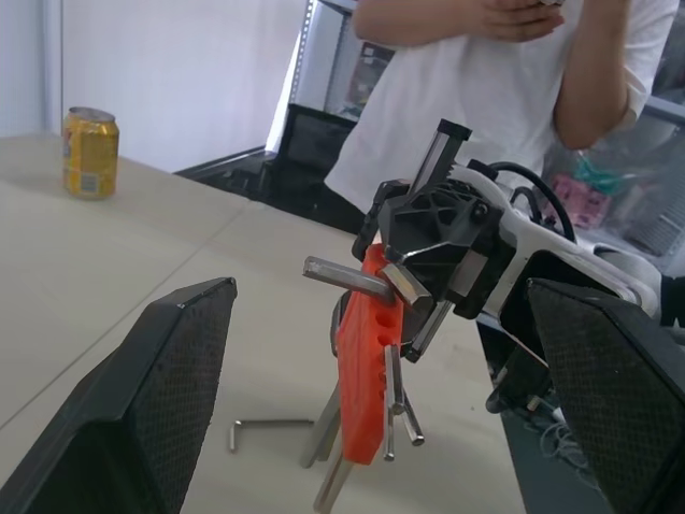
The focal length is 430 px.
What's the distance to the spot at (x=489, y=176) from the camera position? Answer: Maybe 22.0 cm.
What's the distance to the spot at (x=118, y=381) from the camera position? Answer: Maybe 6.0 cm.
What's the distance to the spot at (x=666, y=490) from the camera position? Answer: Maybe 6.3 cm.
What's the distance to the spot at (x=187, y=428) from the camera position? Answer: Maybe 7.4 cm.
What's the distance to the spot at (x=257, y=414) from the camera position? Answer: Maybe 34.1 cm.
What's the distance to the spot at (x=356, y=368) from the camera position? Answer: Maybe 10.0 cm.
